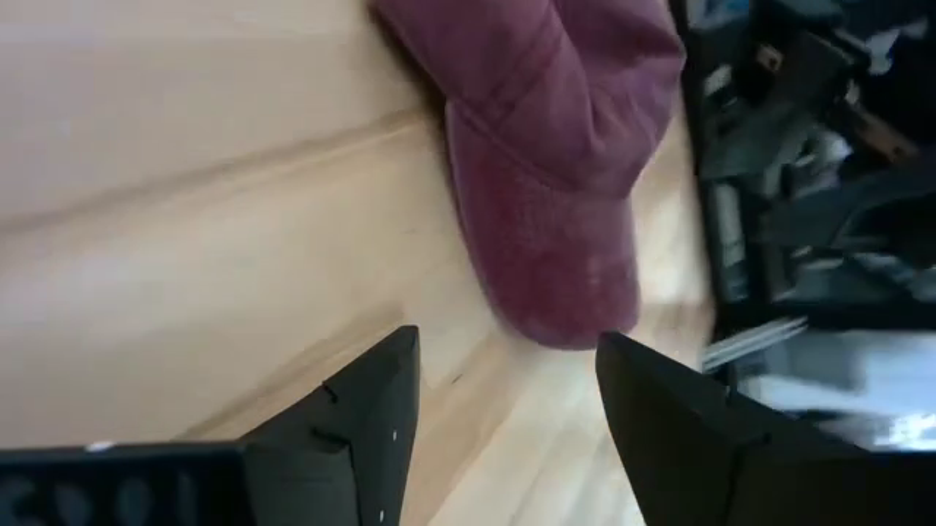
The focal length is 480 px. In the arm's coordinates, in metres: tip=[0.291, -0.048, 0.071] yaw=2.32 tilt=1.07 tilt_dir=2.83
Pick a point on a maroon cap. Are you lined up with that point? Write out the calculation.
Maroon cap: pixel (553, 70)
Going straight down, the gripper lands at: (322, 341)
Offset right in the image ≈ 0.058 m
Offset up in the image ≈ 0.098 m
Image right, in the arm's axes = (cos(yaw), sin(yaw)) = (cos(2.32), sin(2.32)) = (-0.681, 0.732)
Image up, in the arm's axes = (-sin(yaw), cos(yaw)) = (-0.732, -0.681)
Move = offset right × image right + offset up × image up = 0.058 × (-0.681, 0.732) + 0.098 × (-0.732, -0.681) = (-0.111, -0.024) m
New position = tip + move = (0.291, -0.048) + (-0.111, -0.024) = (0.180, -0.072) m
Length of the move = √((-0.111)² + (-0.024)²) = 0.114 m
Lined up (within 0.02 m)? 0.114 ≥ 0.02, so no
